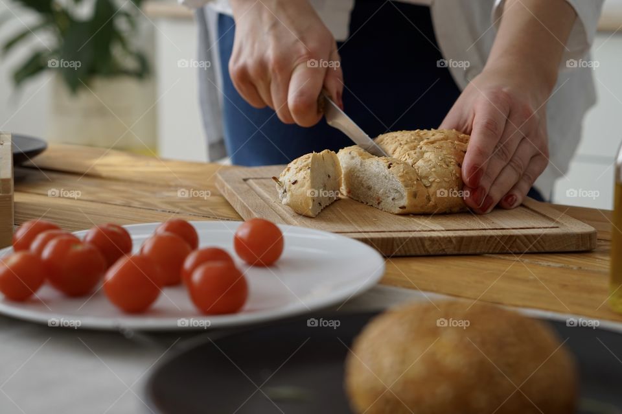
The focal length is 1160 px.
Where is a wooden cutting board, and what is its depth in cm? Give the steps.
Pixel: (413, 227)
Endpoints: (224, 196), (595, 245)
Size in pixels = √((595 − 224)² + (245 − 196)²) = 374 px
Actual size ≈ 29.5 cm
Depth = focal length × actual size ÷ size in pixels = 1160 × 29.5 ÷ 374 = 91.5 cm
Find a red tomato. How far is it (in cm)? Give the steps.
Pixel: (73, 265)
Endpoints: (45, 246), (97, 283)
Size in pixels = √((97 − 45)² + (283 − 246)²) = 64 px
Actual size ≈ 3.9 cm
Depth = focal length × actual size ÷ size in pixels = 1160 × 3.9 ÷ 64 = 70.7 cm
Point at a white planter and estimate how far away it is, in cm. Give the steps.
Pixel: (104, 114)
Endpoints: (50, 111), (155, 116)
Size in pixels = √((155 − 50)² + (116 − 111)²) = 105 px
Actual size ≈ 23.9 cm
Depth = focal length × actual size ÷ size in pixels = 1160 × 23.9 ÷ 105 = 264.0 cm
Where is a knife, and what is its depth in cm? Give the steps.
Pixel: (347, 126)
Endpoints: (319, 99), (387, 156)
Size in pixels = √((387 − 319)² + (156 − 99)²) = 89 px
Actual size ≈ 7.9 cm
Depth = focal length × actual size ÷ size in pixels = 1160 × 7.9 ÷ 89 = 103.0 cm
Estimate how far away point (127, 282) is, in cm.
67.8
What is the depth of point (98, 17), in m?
2.459
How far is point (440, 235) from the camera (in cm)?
87.3
